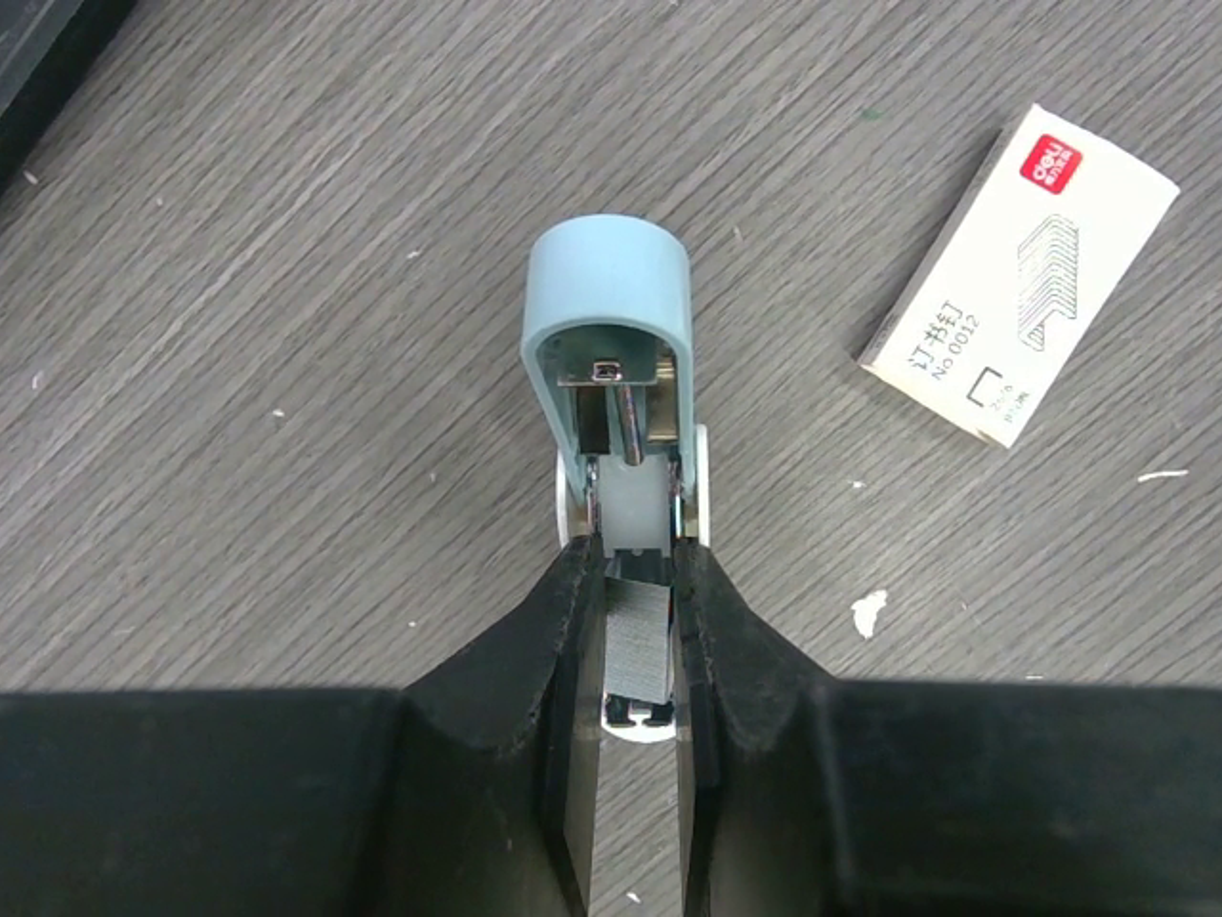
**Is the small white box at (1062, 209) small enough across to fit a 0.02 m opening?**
Nope.

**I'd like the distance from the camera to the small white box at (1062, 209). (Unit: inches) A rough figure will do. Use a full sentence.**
In camera coordinates, the small white box at (1062, 209) has a depth of 6 in.

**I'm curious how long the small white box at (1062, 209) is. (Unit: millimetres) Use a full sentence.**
The true length of the small white box at (1062, 209), not its pixel size, is 55 mm.

